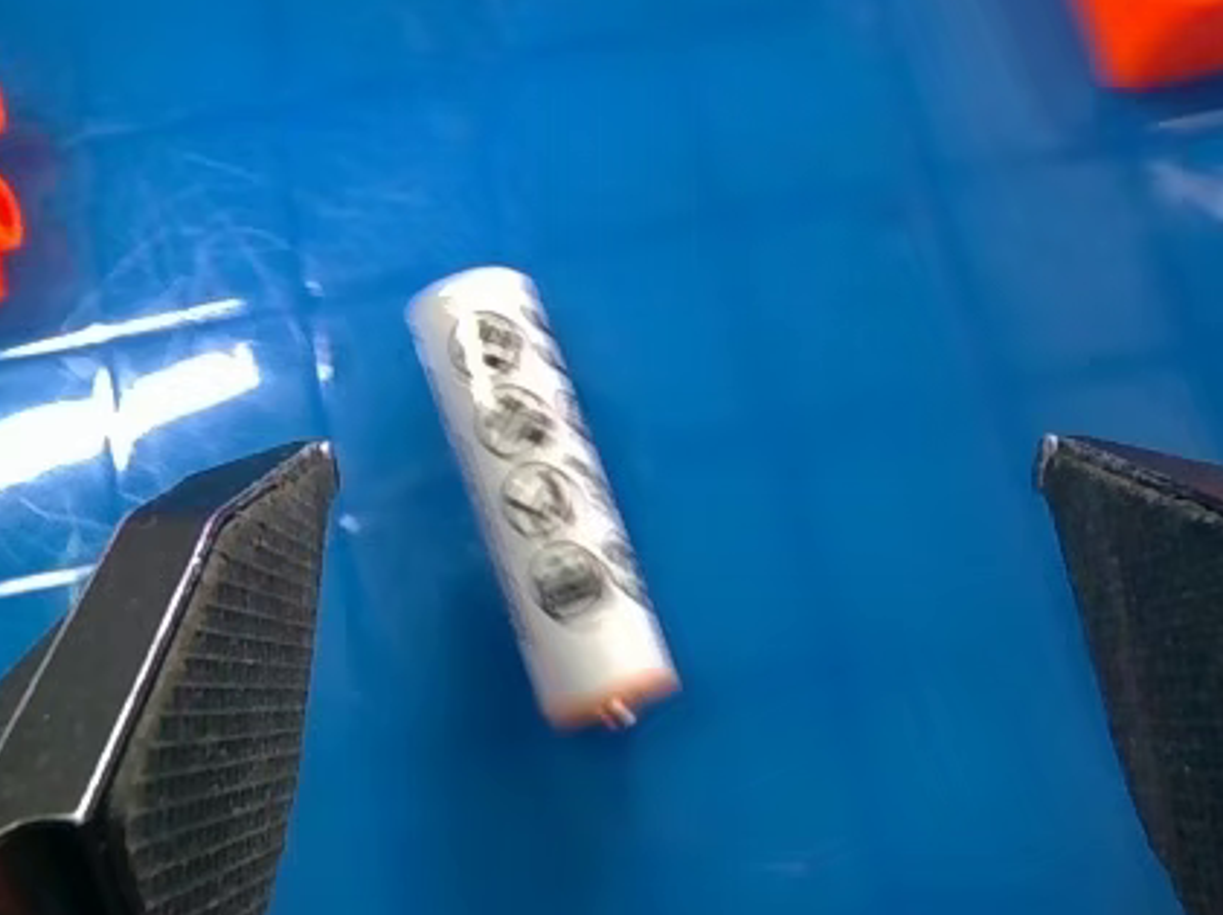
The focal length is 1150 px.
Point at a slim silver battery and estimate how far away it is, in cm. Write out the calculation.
Location: (544, 535)
Edges: (465, 270), (619, 724)
Size in the image = √((619 − 465)² + (724 − 270)²) = 479 px
Real size ≈ 5.2 cm
Depth = focal length × real size / size in the image = 1150 × 5.2 / 479 = 12.5 cm
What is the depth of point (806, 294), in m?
0.136
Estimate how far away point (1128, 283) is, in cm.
13.4
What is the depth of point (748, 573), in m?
0.126
